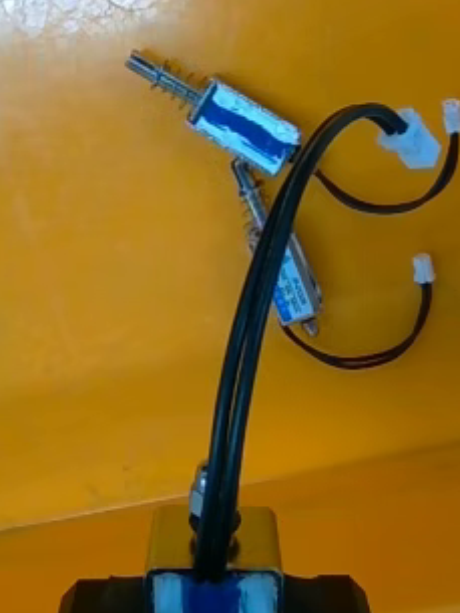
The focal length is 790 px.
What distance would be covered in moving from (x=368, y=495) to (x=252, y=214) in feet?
0.345

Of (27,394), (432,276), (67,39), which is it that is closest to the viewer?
(67,39)

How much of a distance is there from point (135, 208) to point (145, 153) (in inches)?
0.70

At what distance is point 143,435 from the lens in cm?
28.2

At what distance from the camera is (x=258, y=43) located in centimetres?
22.5

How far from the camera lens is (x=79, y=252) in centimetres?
25.4

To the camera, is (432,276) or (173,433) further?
(173,433)

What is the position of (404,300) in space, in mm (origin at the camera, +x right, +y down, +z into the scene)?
(57, -2, 258)

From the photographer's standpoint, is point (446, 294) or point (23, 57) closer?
point (23, 57)

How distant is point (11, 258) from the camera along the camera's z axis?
255 millimetres

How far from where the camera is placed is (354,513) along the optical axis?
0.266 meters

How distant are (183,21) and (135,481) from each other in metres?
0.161

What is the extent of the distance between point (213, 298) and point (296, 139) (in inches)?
2.52

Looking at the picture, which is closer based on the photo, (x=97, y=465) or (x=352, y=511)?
(x=352, y=511)

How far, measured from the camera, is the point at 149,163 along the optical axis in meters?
0.241

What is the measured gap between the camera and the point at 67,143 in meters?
0.239

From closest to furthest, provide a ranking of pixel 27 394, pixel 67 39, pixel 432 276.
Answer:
pixel 67 39 < pixel 432 276 < pixel 27 394

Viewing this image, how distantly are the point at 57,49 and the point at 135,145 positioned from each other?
0.037m

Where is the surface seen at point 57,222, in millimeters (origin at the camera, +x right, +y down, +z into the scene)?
(-55, -27, 250)

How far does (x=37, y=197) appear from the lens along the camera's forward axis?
24.7cm

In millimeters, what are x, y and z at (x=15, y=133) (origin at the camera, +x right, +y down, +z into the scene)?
(-66, -53, 238)

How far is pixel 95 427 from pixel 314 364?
80 mm

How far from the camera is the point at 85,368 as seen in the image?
272 millimetres
